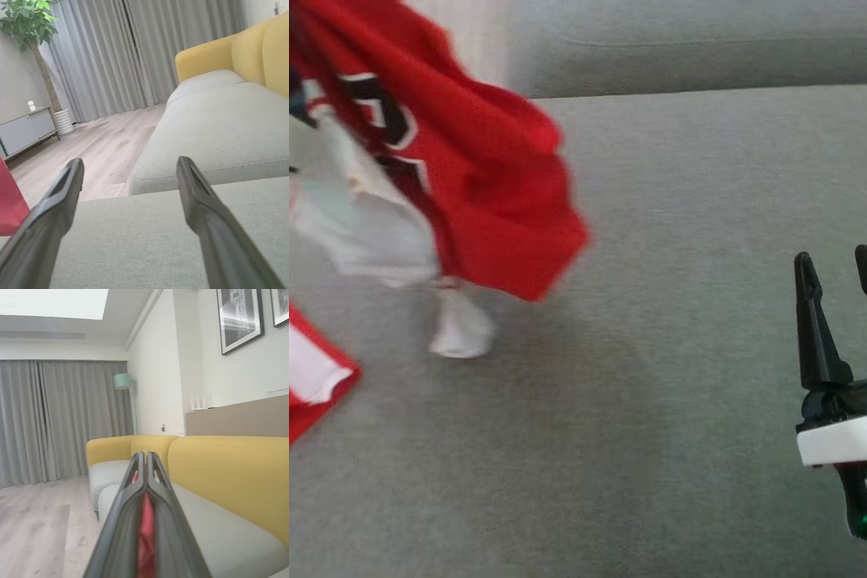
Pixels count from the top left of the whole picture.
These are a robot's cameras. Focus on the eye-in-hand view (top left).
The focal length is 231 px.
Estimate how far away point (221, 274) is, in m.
0.063
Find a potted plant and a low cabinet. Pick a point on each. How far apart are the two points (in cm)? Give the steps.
Potted plant: at (28, 20), depth ≈ 295.3 cm
Low cabinet: at (24, 130), depth ≈ 258.6 cm
Difference across the image ≈ 146.4 cm
Depth difference = 295.3 - 258.6 = 36.7 cm
Total distance = √(difference across the image² + depth difference²) = √(146.4² + 36.7²) = 150.9 cm
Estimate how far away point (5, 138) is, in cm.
232.9
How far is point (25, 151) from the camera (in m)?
3.139
